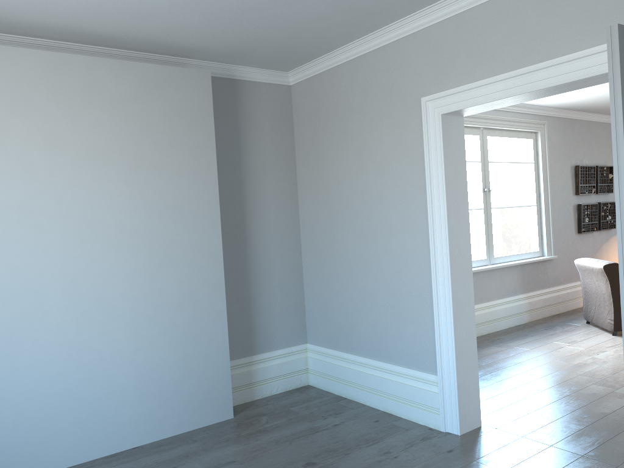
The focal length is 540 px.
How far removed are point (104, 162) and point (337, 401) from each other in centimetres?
249

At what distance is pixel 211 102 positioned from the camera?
4.02 meters

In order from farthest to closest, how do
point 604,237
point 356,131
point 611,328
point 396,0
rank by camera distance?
point 604,237 → point 611,328 → point 356,131 → point 396,0

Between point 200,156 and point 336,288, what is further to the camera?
point 336,288

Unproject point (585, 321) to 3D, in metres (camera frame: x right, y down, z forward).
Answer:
(3.35, 1.12, 6.63)

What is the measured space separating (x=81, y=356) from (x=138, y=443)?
2.39 feet

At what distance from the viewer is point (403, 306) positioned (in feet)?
12.6

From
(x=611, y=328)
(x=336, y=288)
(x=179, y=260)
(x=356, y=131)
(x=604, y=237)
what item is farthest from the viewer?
(x=604, y=237)

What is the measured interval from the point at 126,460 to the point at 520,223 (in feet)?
84.2

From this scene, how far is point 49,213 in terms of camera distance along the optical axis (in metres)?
3.35

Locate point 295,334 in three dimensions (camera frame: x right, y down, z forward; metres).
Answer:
(-0.14, 0.91, 4.76)

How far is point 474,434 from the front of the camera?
349 centimetres

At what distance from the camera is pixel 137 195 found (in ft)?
12.1

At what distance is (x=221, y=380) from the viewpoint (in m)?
4.01

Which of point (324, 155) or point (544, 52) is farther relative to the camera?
point (324, 155)

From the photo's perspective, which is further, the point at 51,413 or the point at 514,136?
the point at 514,136

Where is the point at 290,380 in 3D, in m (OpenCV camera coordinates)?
(-0.19, 1.29, 4.66)

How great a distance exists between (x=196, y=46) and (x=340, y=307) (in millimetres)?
2282

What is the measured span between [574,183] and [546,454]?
543 centimetres

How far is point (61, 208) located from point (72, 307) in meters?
0.63

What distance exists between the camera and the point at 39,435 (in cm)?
329

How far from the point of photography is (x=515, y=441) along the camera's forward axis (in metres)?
3.34

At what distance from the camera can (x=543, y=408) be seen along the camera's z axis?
386 centimetres
